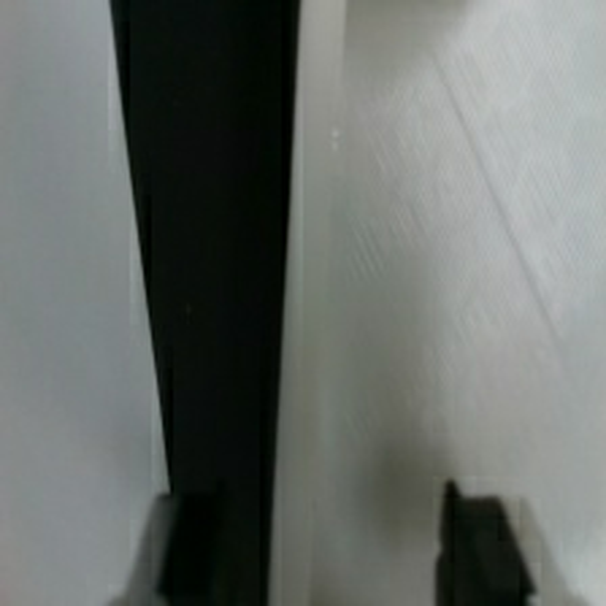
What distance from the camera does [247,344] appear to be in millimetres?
109

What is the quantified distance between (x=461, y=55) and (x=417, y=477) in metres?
0.055

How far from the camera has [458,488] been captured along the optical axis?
101mm

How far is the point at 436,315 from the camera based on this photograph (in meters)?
0.099

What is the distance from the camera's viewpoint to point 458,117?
0.096 meters

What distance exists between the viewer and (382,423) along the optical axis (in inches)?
3.95

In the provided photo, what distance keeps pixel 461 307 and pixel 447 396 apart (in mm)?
12

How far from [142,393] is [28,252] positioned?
0.101ft

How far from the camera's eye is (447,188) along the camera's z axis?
0.097m

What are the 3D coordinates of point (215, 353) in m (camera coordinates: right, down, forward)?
(-0.024, 0.008, 0.109)

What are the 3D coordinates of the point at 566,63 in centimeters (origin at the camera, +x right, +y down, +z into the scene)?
(5.7, -2.9, 9.5)

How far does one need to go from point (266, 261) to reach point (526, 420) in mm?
65

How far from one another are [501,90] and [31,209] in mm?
107

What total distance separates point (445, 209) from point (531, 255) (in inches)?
0.81

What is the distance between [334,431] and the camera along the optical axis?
10.3 cm

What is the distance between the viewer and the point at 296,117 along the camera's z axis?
10.5 cm

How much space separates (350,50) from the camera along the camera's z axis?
9.5 cm

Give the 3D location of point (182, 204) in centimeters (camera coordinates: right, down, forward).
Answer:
(-3.1, -1.3, 10.5)
